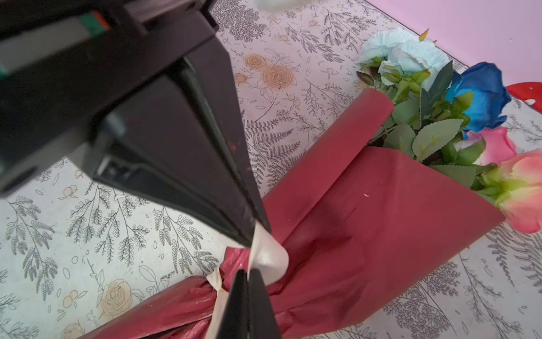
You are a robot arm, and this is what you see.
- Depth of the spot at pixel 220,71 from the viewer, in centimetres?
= 7.6
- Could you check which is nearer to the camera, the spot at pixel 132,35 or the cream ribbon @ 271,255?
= spot at pixel 132,35
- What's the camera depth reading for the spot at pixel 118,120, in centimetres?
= 5.1
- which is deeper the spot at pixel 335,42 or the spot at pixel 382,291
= spot at pixel 335,42
